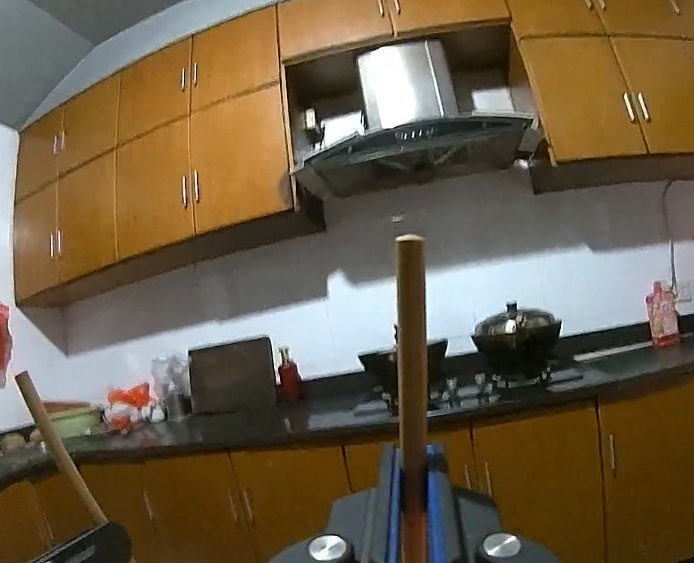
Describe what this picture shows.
A gripper holds a wooden stick upright in a kitchen with wood-coloured cabinets, a dark countertop, a range hood and pans on a stove.
Which one is closer to the lens, point (314, 441) or the wooden chopstick at pixel (410, 366), in this image?
The wooden chopstick at pixel (410, 366).
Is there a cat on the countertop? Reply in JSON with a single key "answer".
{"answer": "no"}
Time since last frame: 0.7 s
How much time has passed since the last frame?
0.7 s
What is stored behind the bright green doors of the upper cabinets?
The upper cabinet doors are orange-brown rather than green, and they are closed, so their contents can't be seen.
